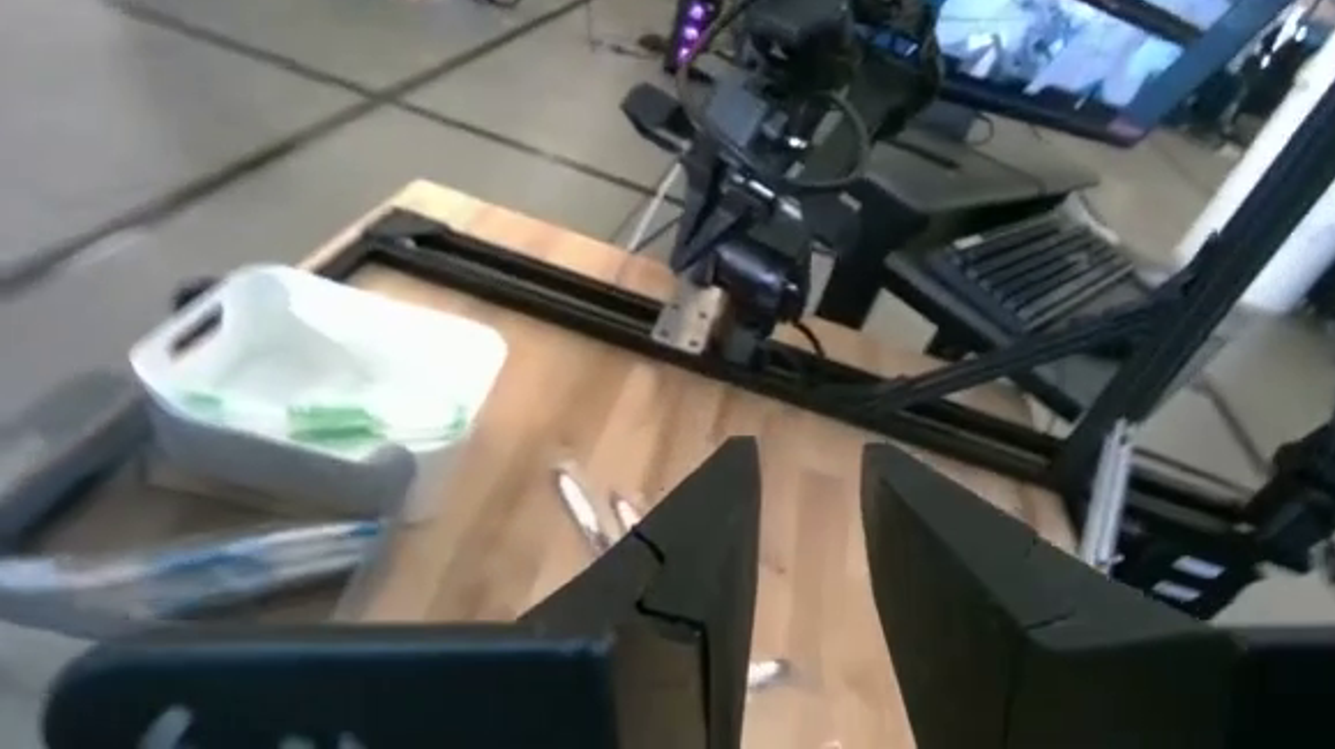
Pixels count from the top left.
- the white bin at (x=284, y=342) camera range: 567 mm.
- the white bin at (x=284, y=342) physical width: 206 mm.
